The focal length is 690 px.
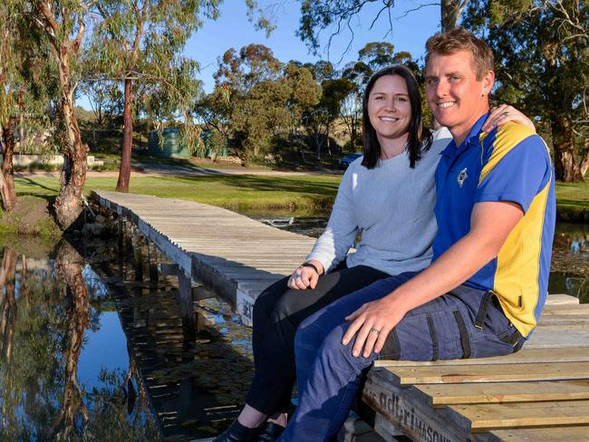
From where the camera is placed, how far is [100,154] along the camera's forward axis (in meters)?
39.8

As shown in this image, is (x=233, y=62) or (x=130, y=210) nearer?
(x=130, y=210)

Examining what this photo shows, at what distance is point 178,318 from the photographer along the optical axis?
903 cm

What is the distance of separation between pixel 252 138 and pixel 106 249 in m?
26.8

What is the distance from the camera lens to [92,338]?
815cm

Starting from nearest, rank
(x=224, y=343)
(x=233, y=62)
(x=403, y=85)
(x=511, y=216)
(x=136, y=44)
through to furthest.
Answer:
(x=511, y=216), (x=403, y=85), (x=224, y=343), (x=136, y=44), (x=233, y=62)

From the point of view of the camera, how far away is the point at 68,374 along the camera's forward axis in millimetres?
6793

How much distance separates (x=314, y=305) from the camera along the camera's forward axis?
2.98m

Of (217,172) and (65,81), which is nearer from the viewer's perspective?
(65,81)

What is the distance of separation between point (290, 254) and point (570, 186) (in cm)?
2795

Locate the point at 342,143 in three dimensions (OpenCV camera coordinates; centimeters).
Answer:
(381, -609, 5450)

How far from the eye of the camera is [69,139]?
16391 millimetres

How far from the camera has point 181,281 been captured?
8.13m

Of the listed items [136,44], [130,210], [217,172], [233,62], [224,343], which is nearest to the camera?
[224,343]

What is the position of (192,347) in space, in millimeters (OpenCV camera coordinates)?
(-1127, 1398, 7664)

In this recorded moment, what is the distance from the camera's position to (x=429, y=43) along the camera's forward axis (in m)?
2.87

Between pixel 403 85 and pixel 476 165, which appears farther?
pixel 403 85

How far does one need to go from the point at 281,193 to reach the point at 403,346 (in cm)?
2214

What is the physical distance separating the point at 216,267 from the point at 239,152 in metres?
37.8

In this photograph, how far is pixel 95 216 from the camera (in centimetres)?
1734

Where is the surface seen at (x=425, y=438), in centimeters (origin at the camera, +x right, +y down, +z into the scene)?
(44, 73, 232)

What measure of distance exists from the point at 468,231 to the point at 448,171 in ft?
1.02

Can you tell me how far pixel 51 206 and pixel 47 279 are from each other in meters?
6.66
